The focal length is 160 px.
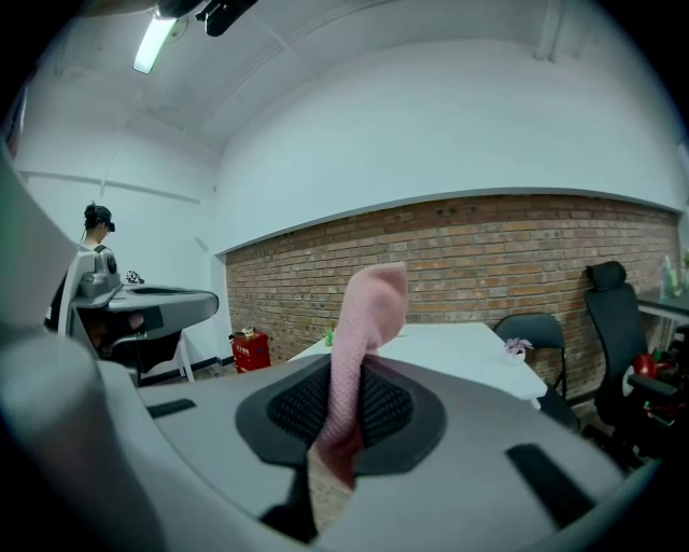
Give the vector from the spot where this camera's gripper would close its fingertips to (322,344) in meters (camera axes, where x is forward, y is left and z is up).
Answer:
(0.590, 0.091, -0.271)

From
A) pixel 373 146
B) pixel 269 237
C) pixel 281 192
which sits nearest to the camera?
pixel 373 146

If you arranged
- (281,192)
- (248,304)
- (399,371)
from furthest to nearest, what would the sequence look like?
(248,304), (281,192), (399,371)

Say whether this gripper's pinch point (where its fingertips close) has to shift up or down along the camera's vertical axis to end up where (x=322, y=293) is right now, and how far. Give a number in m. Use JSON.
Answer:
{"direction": "down", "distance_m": 0.099}

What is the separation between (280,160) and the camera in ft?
3.899

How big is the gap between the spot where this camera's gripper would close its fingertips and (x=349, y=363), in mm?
22

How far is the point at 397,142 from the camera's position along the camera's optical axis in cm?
76.5

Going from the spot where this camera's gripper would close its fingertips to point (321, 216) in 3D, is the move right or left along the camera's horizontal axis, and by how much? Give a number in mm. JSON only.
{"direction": "left", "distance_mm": 137}

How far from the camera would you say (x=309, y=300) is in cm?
121.2

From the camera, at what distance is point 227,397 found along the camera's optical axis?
45 millimetres

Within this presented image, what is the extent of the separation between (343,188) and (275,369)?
101.0 cm

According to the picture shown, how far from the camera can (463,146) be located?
60.8 cm

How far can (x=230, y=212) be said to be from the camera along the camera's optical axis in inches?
61.01

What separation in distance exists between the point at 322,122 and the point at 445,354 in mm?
1640

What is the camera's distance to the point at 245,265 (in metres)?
1.626

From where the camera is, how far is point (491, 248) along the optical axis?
686mm

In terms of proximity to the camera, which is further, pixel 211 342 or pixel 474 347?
pixel 211 342

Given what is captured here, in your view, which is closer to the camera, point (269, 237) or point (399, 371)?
point (399, 371)

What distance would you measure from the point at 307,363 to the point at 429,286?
89.8cm

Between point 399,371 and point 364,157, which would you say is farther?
point 364,157

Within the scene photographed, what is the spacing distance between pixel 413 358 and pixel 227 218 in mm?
2116

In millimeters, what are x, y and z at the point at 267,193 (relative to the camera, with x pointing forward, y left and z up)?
(1243, 657, 679)

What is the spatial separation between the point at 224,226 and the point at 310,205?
1.319 m

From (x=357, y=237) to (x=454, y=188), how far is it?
61.9 cm

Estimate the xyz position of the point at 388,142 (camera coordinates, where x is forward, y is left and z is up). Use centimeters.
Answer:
(79.0, -25.7, 76.1)

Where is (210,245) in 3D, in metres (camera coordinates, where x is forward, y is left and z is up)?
(1.788, 1.772, 0.363)

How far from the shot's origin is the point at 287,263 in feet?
4.317
